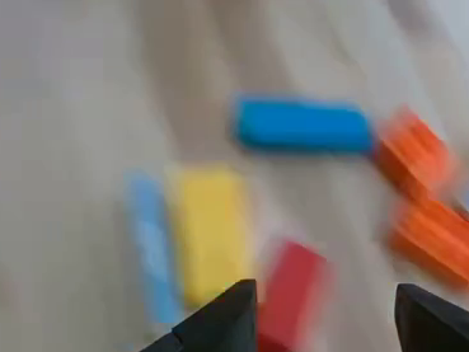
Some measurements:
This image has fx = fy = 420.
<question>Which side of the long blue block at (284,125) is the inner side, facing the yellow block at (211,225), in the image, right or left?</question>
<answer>left</answer>
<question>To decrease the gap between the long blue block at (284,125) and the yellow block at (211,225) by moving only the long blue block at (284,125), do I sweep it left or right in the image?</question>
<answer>left</answer>
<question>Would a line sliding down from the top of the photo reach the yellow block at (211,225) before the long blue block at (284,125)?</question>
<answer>no</answer>
